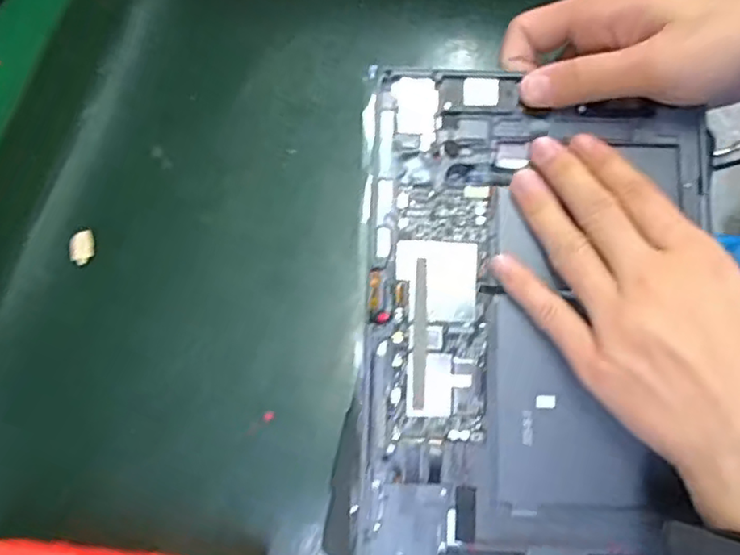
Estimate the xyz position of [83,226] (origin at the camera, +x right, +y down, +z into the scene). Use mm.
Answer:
(-165, -30, 366)

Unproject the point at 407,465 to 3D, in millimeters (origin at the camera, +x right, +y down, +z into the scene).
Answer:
(18, 88, 288)

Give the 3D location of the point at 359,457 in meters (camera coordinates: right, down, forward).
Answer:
(-0.005, 0.085, 0.291)

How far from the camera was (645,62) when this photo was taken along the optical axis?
277 mm

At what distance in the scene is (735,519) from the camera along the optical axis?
0.699ft

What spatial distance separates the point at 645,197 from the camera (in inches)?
10.77

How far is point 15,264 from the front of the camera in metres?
0.358

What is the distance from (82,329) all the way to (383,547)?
0.206 metres

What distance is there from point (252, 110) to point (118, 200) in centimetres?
9.7

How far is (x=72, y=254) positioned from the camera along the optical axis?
0.363 m

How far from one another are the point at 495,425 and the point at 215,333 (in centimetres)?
16.6

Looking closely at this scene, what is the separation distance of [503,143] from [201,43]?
21.5cm

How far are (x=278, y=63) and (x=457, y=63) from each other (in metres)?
0.116

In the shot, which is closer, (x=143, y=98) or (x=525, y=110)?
(x=525, y=110)

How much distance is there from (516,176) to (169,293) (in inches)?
8.16

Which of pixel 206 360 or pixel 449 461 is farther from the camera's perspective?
pixel 206 360

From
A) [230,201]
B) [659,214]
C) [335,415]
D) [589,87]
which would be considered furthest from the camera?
[230,201]

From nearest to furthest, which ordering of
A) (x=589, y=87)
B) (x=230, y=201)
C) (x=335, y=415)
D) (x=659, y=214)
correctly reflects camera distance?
(x=659, y=214) < (x=589, y=87) < (x=335, y=415) < (x=230, y=201)

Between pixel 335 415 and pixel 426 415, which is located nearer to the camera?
pixel 426 415

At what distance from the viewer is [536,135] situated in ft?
1.019

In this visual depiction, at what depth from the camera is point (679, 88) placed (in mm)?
282

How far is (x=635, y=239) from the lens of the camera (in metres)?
0.264

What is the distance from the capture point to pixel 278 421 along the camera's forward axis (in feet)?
1.116
